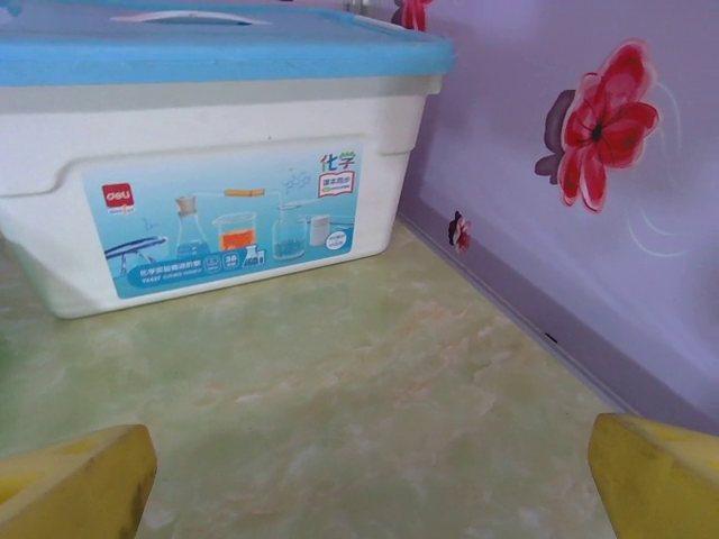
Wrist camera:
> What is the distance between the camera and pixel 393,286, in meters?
It's 0.372 m away.
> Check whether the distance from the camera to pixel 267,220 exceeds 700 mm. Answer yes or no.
No.
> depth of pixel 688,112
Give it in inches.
Estimated at 10.6 in.
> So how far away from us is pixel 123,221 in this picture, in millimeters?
275 mm, roughly.
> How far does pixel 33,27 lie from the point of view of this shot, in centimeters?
About 24.6 cm.
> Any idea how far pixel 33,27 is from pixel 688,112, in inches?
Estimated: 15.4 in.
